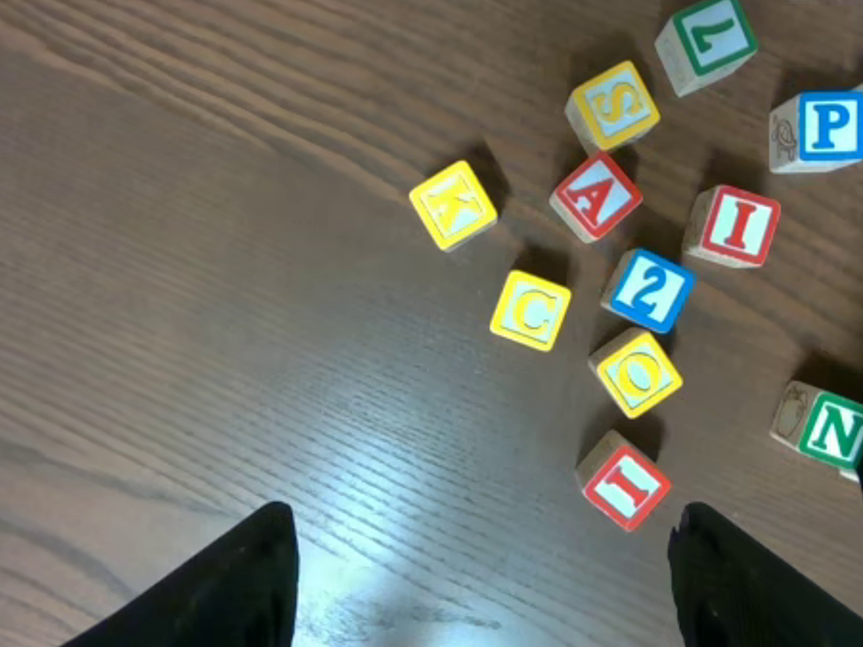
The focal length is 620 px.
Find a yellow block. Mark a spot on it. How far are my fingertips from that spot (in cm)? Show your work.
Where the fingertips would meet: pixel (472, 540), depth ≈ 9.5 cm
Yellow block: pixel (450, 201), depth ≈ 27.6 cm
Ahead = object depth - fingertip depth = 27.6 - 9.5 = 18.1 cm
Right of the fingertips ≈ -1.2 cm
Down from the fingertips ≈ -8.6 cm
Distance = √(ahead² + right² + down²) = √(18.1² + (-1.2)² + (-8.6)²) = 20.1 cm
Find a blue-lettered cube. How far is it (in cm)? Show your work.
Pixel: (651, 284)
Opposite edges: (614, 272), (682, 307)
Apparent span = √((682 - 614)² + (307 - 272)²) = 76 px
True span ≈ 3.4 cm
Distance from the camera = focal length × true span / apparent span = 620 × 3.4 / 76 = 27.7 cm
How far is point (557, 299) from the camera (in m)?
0.277
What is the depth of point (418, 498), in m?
0.316
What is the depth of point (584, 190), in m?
0.274
